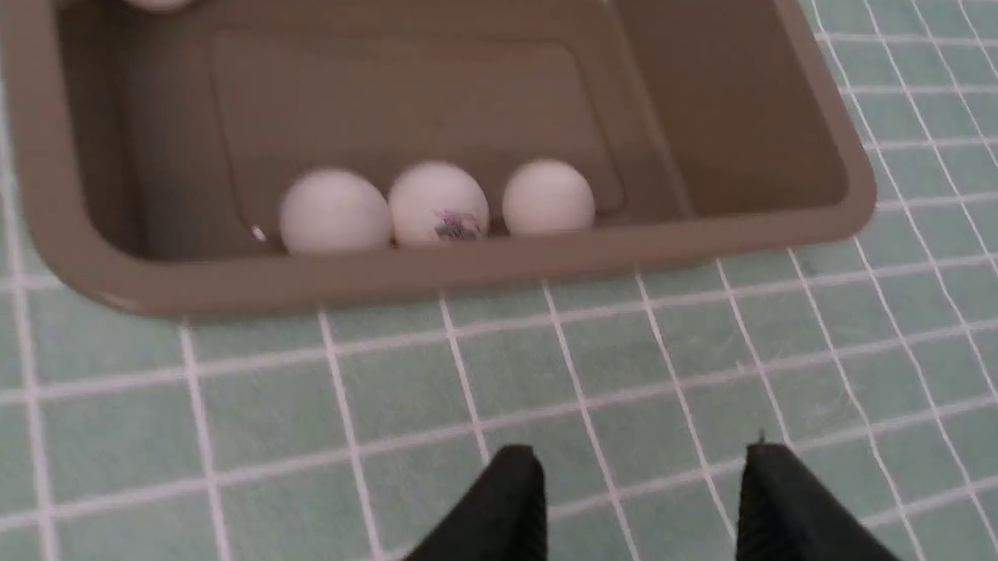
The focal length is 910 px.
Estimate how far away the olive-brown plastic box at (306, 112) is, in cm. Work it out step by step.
Real size ≈ 29.5 cm
Edges: (11, 112), (846, 112)
Apparent size = 846 - 11 = 835 px
Distance = focal length × real size / apparent size = 910 × 29.5 / 835 = 32.1 cm
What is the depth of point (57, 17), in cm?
26.5
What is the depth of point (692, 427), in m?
0.405
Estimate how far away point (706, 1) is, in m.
0.428
